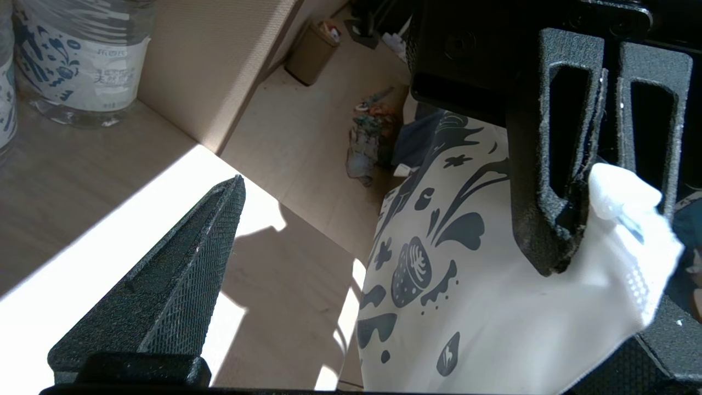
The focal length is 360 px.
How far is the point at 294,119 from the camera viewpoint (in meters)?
1.62

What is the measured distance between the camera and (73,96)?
0.23 metres

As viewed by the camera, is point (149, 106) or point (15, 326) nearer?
point (15, 326)

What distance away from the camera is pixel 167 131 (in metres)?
0.29

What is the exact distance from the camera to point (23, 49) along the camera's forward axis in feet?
0.68

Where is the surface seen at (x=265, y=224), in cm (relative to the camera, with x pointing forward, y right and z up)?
(29.9, -7.3, -1.8)

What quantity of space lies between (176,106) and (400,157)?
3.621ft

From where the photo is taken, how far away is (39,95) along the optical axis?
226 millimetres

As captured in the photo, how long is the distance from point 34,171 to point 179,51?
0.403 feet

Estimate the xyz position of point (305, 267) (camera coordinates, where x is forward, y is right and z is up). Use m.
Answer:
(0.297, -0.040, -0.054)

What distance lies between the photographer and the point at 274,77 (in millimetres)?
1702

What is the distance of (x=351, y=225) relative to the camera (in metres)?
1.47

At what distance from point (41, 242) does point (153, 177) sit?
0.265 feet

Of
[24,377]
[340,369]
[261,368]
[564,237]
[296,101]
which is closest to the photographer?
[564,237]

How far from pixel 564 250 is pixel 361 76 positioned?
93.84 inches

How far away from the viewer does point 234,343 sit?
231mm

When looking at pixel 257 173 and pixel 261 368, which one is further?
pixel 257 173

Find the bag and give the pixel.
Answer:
(483, 312)
